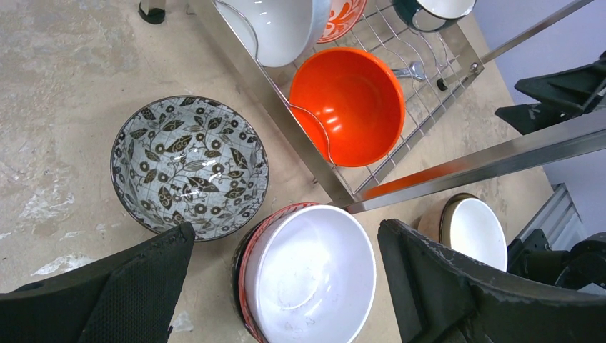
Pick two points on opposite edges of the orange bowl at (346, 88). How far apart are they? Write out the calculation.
Actual span ≈ 11.3 cm
Opposite edges: (316, 54), (385, 154)
Apparent span = √((385 - 316)² + (154 - 54)²) = 121 px
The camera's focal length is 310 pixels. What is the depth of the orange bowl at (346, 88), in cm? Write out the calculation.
Distance = focal length × actual span / apparent span = 310 × 11.3 / 121 = 29.0 cm
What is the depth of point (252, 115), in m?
0.336
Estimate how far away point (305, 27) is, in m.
0.265
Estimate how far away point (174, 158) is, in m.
0.272
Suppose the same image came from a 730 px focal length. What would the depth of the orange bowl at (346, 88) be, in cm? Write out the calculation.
Distance = focal length × actual span / apparent span = 730 × 11.3 / 121 = 68.2 cm
